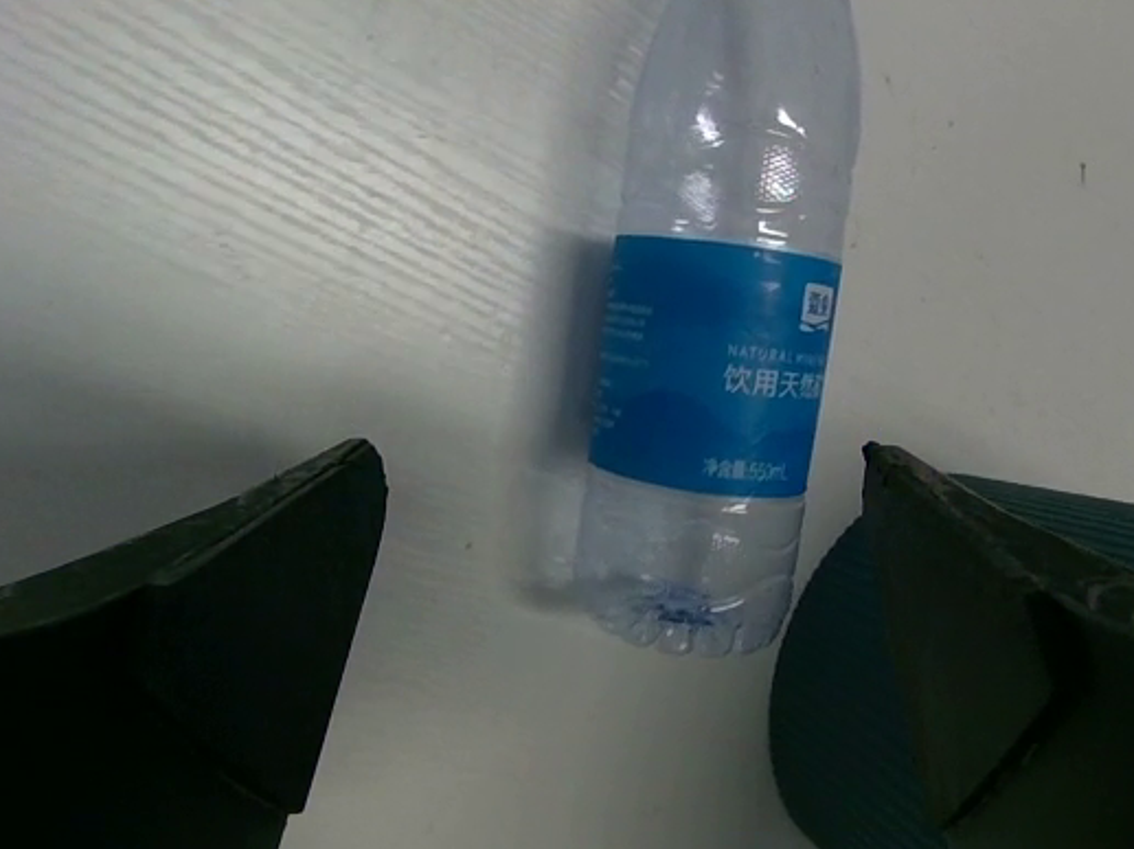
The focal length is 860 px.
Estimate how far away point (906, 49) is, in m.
0.313
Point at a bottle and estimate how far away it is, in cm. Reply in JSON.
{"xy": [742, 139], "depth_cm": 21.5}
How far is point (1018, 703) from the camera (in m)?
0.084
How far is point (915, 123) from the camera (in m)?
0.319
